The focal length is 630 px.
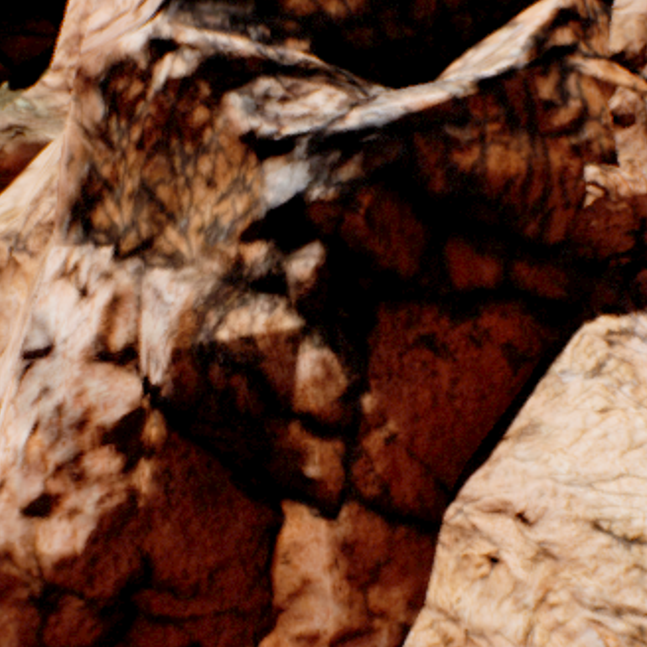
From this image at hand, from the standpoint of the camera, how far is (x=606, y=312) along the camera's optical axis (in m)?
9.00

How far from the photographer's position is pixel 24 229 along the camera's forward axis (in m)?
14.1

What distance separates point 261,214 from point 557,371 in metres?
4.34

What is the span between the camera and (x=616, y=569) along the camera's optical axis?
6538 mm

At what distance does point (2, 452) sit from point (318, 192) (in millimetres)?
5313

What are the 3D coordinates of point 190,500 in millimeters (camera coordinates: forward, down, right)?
(8013, 2329, -1767)

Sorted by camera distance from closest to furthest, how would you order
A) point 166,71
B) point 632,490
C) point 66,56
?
point 632,490 < point 166,71 < point 66,56

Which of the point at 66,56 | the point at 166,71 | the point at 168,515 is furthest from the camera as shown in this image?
the point at 66,56

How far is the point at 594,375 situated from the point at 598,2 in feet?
18.2

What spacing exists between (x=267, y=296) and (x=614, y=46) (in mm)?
6268

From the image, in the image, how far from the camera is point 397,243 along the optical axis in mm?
8007

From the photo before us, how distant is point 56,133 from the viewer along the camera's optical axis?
769 inches

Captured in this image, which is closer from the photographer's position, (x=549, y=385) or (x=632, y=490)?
(x=632, y=490)

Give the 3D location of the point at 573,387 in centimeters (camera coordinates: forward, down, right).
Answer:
(822, 84, 308)

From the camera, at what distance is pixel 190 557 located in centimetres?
808

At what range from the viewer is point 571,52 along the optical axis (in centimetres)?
922

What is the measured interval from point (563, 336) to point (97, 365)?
6.29 metres

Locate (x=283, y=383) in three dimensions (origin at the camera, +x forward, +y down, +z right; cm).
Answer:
(790, 78, -54)

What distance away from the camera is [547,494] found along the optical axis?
718 cm

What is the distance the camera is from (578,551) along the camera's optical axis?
6.74 metres

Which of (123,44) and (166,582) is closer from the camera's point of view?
(166,582)

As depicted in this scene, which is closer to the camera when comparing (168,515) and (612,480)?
(612,480)

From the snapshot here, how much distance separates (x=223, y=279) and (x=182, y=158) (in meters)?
1.75
